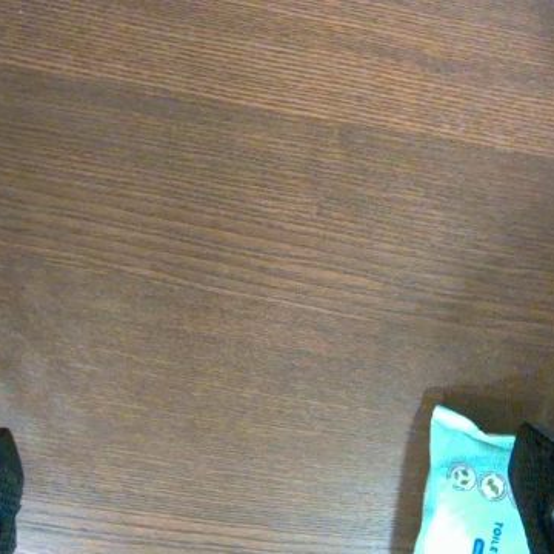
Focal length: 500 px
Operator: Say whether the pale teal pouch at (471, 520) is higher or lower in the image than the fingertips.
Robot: Lower
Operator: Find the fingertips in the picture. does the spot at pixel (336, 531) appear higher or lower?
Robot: Lower
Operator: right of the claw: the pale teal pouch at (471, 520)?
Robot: Yes
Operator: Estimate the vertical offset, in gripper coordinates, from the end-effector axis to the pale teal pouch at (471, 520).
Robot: 16.3cm down
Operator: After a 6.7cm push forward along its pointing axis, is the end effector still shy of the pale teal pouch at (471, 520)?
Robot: Yes
